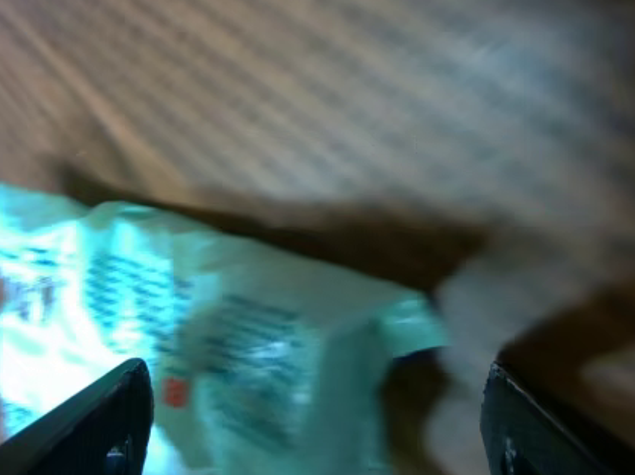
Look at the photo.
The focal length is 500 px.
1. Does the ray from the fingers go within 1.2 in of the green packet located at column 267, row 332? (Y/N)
Y
